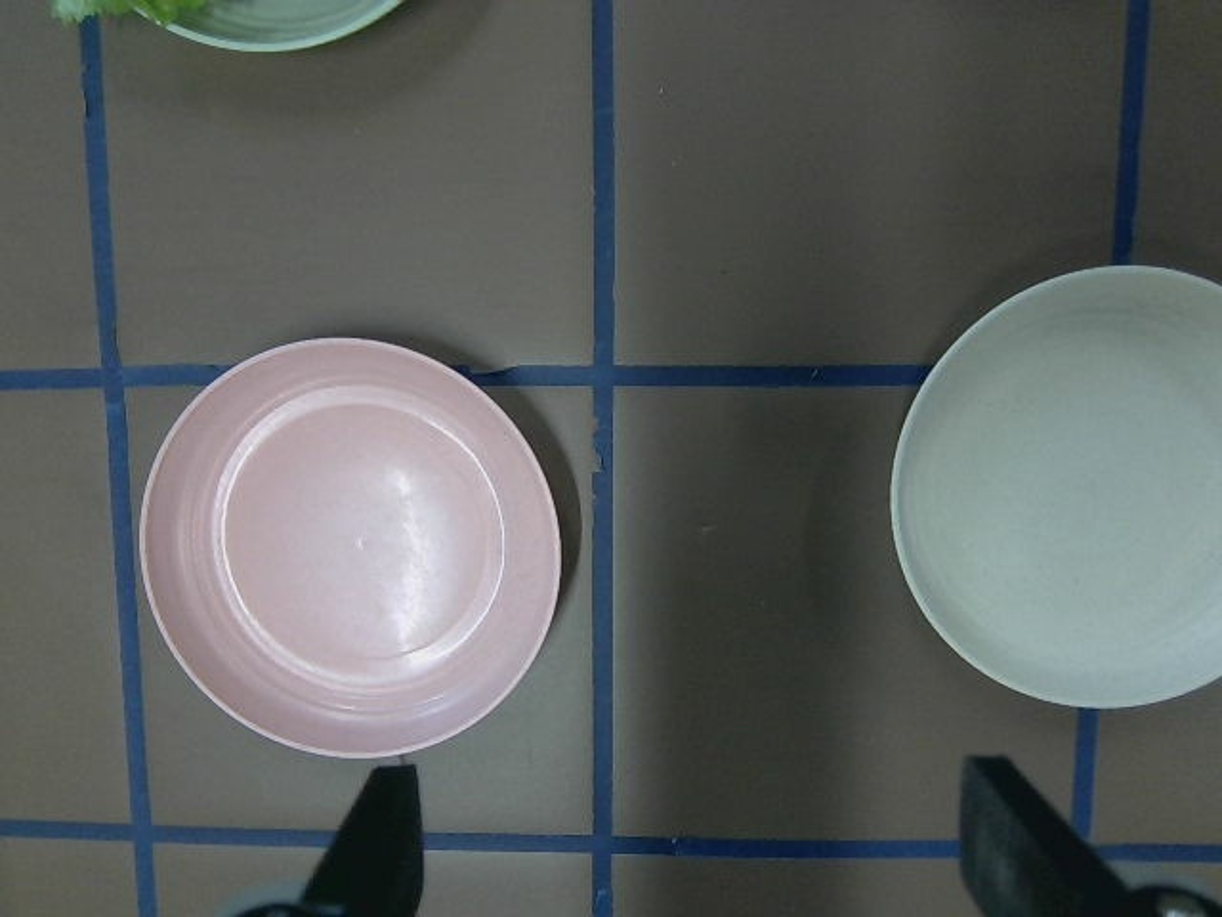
Q1. From the camera, how far is the pale pink plate, in cm?
A1. 44.3 centimetres

Q2. Set the gripper width for the pale pink plate: how wide is it, in cm?
A2. 20.2 centimetres

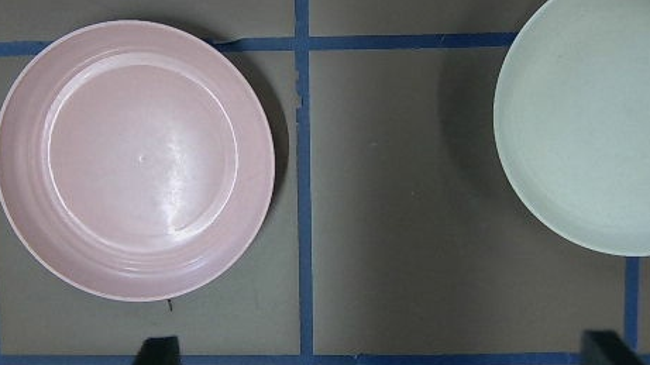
Q3. From the camera, how far is the pale pink plate, in cm?
A3. 48.6 centimetres

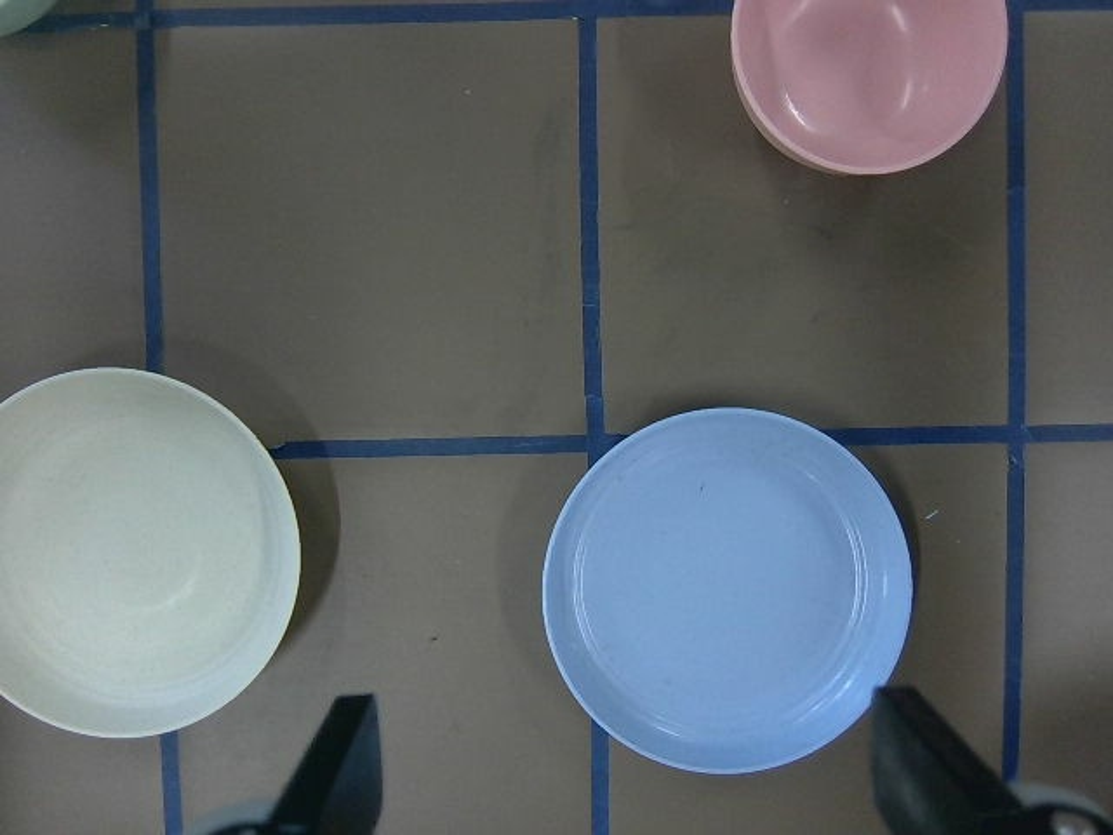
Q4. From the camera, how far is the light blue plate at (727, 581), in cm?
A4. 45.8 centimetres

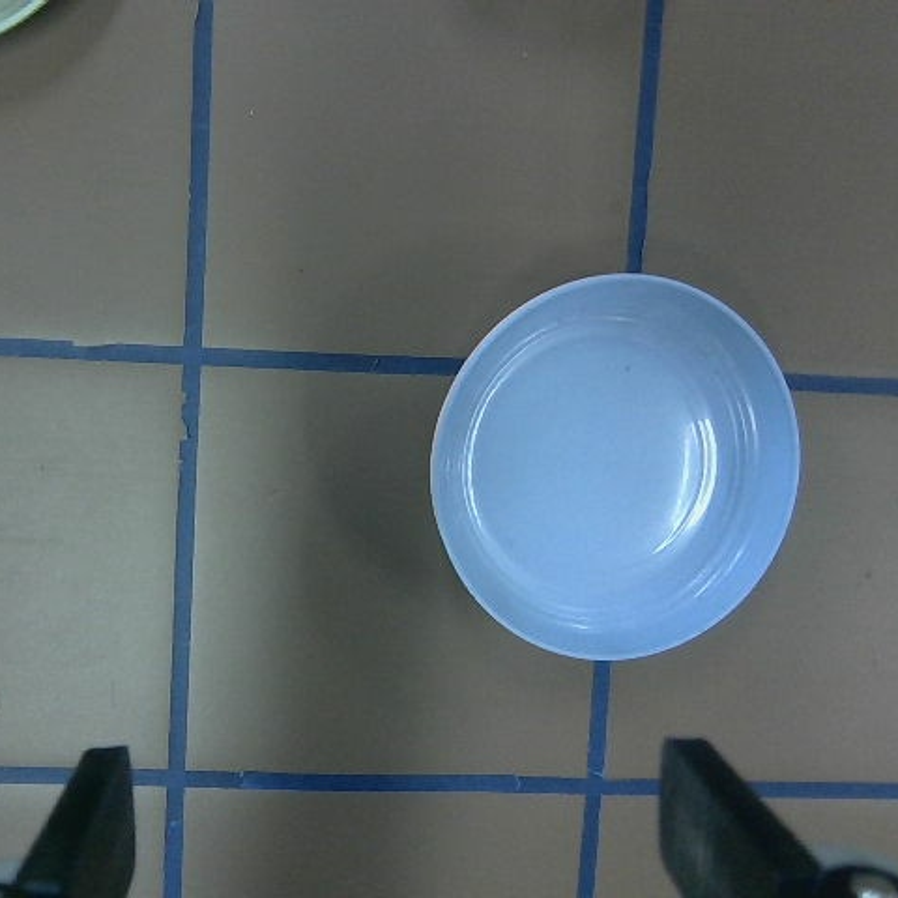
Q5. From the camera, how far is the light blue plate at (614, 463), in cm?
A5. 48.6 centimetres

